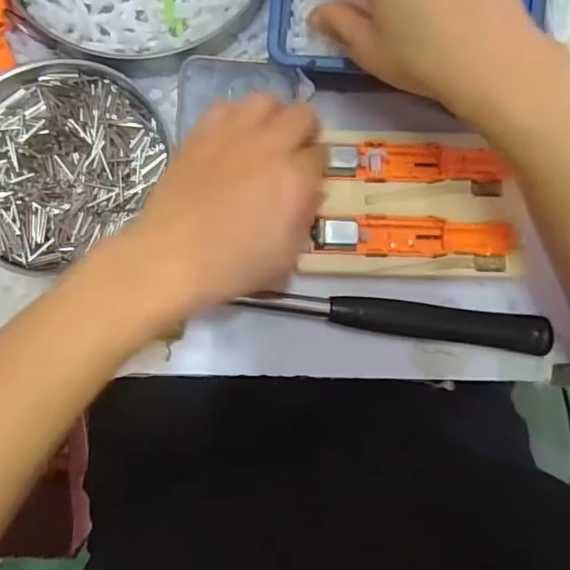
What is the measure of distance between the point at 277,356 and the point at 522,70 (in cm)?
20.0

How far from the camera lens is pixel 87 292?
0.220 metres

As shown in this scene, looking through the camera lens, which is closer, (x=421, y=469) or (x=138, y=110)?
(x=138, y=110)

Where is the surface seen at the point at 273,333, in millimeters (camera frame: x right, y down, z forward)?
(-8, 29, 331)

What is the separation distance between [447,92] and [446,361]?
6.72 inches

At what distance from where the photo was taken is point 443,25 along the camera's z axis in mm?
228

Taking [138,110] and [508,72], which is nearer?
[508,72]

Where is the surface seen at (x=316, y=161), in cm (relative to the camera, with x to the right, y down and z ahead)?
(1.6, -6.6, 27.7)

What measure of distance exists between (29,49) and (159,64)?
0.087 metres

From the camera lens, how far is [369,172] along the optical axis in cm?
32.5

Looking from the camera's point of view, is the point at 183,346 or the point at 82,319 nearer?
the point at 82,319

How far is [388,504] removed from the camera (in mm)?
447

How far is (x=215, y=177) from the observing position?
234mm

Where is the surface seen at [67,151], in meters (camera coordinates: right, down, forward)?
(-0.138, -0.085, 0.318)

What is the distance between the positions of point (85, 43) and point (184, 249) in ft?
0.637

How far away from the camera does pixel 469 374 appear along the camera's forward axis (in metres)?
0.345

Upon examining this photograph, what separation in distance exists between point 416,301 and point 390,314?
0.73 inches

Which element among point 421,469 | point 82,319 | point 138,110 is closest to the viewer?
point 82,319

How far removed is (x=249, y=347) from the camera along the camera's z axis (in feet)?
1.083

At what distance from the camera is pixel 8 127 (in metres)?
0.322

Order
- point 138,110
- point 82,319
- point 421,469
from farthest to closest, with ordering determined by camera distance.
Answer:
point 421,469
point 138,110
point 82,319

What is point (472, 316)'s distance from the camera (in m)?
0.342

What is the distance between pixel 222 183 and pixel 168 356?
13.5 cm
